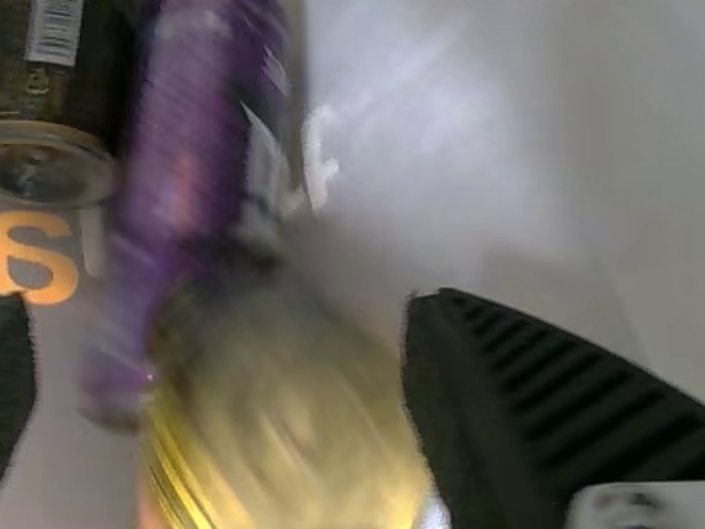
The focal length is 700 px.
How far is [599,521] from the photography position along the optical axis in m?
0.068

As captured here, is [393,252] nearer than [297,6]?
Yes

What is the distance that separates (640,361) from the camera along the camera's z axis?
242mm

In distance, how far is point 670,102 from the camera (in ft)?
0.902

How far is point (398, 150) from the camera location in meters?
0.266

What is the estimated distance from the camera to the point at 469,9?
29.0 centimetres

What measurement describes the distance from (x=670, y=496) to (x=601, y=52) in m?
0.246

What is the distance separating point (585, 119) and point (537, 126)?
1.8 centimetres

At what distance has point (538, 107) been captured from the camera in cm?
27.5

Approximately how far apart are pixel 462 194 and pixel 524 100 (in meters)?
0.047

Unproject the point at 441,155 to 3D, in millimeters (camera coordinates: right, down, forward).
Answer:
(32, -41, 266)

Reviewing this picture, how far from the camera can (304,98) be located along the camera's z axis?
0.271m

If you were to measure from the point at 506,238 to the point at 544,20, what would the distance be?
96 mm

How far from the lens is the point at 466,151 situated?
267mm

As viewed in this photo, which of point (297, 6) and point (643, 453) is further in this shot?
point (297, 6)

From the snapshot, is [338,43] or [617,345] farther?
[338,43]

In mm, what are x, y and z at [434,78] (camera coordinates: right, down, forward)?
(31, -72, 277)

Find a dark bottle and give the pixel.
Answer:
(48,27)

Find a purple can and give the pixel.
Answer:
(206, 107)
